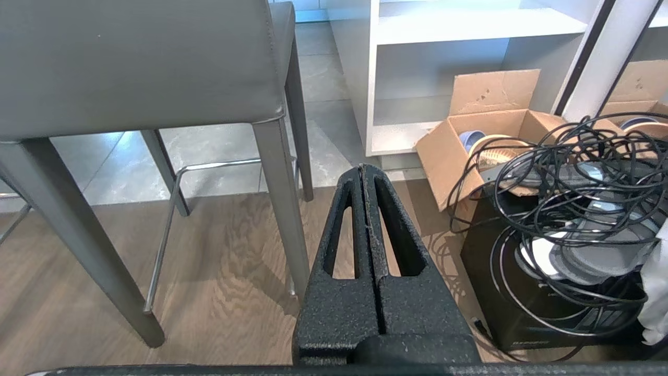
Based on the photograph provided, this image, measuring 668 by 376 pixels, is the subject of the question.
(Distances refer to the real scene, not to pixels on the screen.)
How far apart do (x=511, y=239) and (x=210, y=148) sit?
3.477 feet

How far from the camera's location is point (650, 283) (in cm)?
48.0

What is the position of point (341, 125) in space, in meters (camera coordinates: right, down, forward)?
(0.021, -0.266, 1.364)

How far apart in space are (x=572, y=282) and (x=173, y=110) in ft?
2.09

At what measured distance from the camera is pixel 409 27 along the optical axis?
0.87m

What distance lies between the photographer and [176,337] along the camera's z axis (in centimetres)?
74.6

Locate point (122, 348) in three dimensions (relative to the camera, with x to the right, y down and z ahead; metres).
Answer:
(-0.471, 0.347, 0.731)

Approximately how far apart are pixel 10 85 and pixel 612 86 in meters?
1.10

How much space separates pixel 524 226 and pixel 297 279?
0.41 m

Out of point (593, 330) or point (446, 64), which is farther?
point (446, 64)

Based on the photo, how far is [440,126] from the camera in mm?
960

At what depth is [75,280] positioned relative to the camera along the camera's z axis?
862 mm

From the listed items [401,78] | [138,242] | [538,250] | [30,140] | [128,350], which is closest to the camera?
[30,140]

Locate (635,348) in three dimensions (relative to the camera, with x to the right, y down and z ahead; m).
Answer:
(0.591, 0.310, 0.658)

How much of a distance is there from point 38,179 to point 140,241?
21.97 inches

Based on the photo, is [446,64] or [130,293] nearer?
[130,293]

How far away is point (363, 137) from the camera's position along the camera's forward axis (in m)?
1.06

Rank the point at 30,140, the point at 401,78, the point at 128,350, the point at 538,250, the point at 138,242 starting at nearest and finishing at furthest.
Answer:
the point at 30,140 → the point at 538,250 → the point at 128,350 → the point at 138,242 → the point at 401,78

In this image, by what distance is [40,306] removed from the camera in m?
0.81

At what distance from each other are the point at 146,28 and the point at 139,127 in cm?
12.3

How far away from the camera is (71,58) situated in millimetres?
342

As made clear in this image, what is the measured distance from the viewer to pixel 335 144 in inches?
49.62

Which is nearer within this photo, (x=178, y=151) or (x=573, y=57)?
(x=573, y=57)
